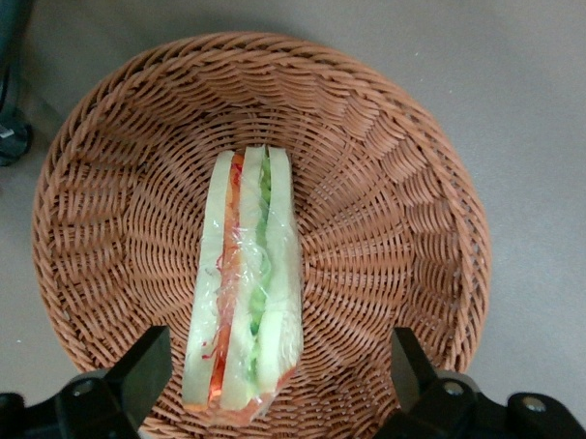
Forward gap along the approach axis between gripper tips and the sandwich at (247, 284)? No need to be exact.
About 26mm.
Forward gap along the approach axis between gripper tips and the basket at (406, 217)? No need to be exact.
About 100mm.
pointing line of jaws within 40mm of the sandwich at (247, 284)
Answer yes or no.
Yes.
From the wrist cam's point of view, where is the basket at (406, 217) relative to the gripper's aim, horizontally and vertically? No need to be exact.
Right by 77mm; up by 33mm.
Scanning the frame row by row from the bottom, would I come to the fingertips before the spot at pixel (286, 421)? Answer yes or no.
No.
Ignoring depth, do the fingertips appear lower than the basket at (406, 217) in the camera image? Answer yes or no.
Yes.
